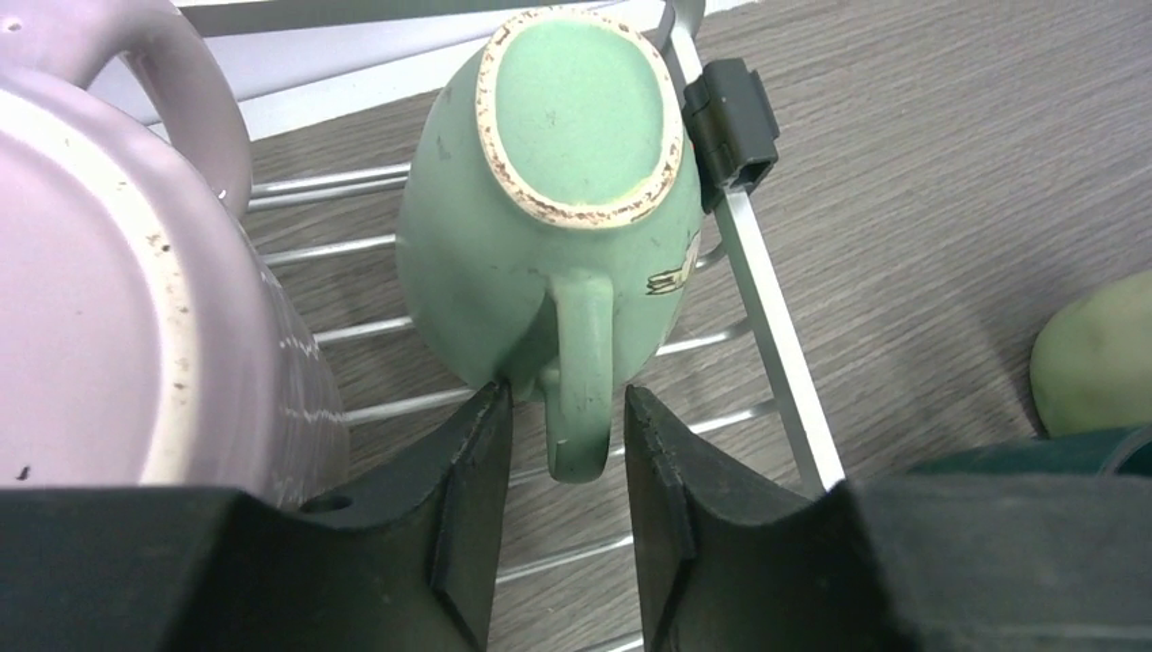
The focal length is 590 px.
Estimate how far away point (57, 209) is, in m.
0.072
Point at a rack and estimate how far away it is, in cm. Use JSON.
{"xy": [794, 401], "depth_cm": 14.4}
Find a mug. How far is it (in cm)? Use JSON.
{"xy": [553, 213], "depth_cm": 11.1}
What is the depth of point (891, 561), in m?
0.032
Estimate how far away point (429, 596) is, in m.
0.071
